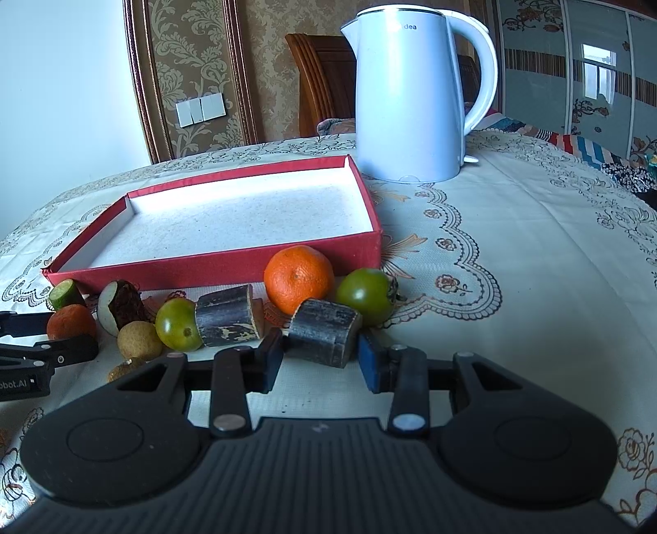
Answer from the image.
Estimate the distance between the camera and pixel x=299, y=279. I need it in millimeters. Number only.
179
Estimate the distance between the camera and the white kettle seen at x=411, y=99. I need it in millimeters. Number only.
322
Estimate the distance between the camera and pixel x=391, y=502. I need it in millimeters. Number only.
35
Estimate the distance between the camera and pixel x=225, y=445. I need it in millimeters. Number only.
48
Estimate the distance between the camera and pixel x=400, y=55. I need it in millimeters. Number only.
297
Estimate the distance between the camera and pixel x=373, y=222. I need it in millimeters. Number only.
231
